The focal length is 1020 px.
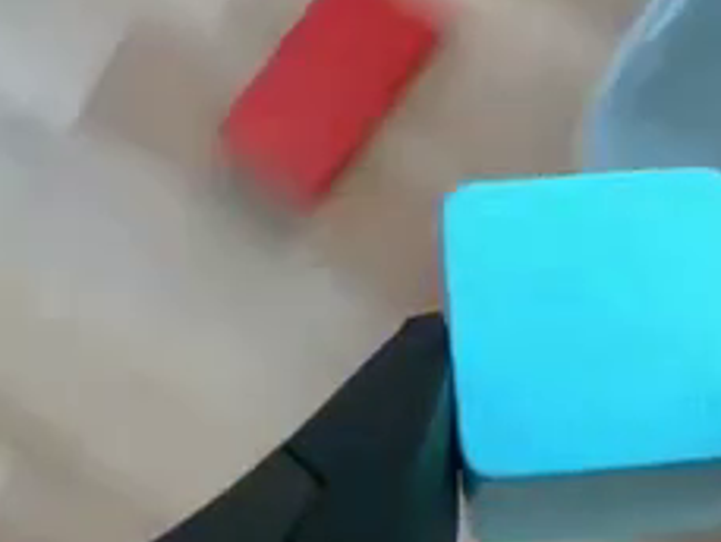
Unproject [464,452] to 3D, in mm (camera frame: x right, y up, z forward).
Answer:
(9, -15, 88)

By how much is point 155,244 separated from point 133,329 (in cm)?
2.4

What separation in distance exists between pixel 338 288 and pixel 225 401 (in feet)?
0.141

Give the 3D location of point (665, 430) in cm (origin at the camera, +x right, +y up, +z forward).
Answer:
(2.6, -1.3, 8.5)

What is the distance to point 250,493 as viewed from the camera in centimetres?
7.2

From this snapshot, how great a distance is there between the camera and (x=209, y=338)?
0.937 feet

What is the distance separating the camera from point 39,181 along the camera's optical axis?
0.958ft

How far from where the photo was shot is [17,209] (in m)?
0.293

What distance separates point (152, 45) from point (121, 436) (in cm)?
10.6

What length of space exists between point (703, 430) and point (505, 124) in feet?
0.636

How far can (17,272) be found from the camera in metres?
0.294

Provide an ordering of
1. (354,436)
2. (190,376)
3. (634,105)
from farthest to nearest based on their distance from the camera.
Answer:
(190,376), (634,105), (354,436)

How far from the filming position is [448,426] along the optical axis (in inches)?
3.65

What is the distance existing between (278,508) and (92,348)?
232 mm

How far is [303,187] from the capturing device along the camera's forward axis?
0.866 ft

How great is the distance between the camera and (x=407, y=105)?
0.901 feet

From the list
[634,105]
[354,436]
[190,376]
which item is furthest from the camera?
[190,376]

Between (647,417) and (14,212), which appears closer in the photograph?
(647,417)

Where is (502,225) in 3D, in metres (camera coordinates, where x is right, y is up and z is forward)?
(0.014, 0.004, 0.096)

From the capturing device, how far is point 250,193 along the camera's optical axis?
28.2cm

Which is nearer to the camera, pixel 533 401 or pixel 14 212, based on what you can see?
pixel 533 401

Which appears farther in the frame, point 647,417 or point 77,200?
point 77,200

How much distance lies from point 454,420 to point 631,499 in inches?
0.71
